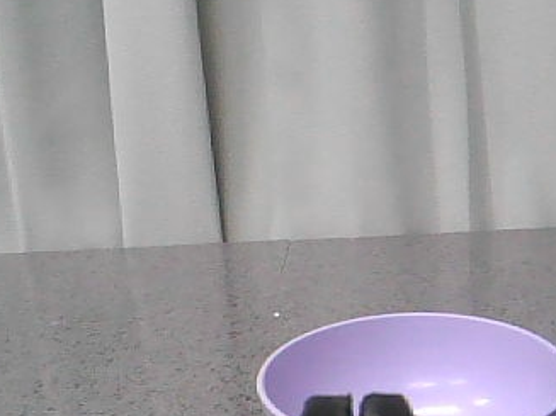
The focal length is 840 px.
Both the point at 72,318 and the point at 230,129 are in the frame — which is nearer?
the point at 72,318

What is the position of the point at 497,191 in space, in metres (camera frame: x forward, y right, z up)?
(0.794, 0.208, 0.016)

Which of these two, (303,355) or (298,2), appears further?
(298,2)

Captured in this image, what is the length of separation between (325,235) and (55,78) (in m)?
0.28

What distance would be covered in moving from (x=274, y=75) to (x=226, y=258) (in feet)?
0.57

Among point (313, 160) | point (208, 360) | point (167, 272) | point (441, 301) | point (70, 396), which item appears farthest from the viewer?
point (313, 160)

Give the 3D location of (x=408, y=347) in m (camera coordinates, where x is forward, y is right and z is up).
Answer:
(0.411, 0.064, -0.068)

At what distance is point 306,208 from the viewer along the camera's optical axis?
0.81 m

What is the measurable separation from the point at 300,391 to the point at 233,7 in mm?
478

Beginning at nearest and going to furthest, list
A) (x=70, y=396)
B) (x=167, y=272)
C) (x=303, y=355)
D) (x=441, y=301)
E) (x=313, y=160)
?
(x=303, y=355)
(x=70, y=396)
(x=441, y=301)
(x=167, y=272)
(x=313, y=160)

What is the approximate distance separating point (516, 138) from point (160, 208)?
0.34m

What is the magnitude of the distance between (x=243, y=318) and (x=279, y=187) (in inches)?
8.99

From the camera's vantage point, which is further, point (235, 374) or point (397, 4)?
point (397, 4)

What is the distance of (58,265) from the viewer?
0.77m

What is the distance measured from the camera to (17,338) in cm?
60.4

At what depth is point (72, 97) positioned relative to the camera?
799 millimetres

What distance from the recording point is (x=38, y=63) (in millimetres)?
788

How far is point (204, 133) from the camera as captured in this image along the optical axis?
78.2 centimetres

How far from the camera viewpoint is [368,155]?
0.79m

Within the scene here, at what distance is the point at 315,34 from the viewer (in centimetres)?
77.6

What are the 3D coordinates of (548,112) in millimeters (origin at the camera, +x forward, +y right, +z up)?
(769, 248, 88)

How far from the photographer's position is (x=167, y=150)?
79.0 cm

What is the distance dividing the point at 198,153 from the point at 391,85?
0.19 meters
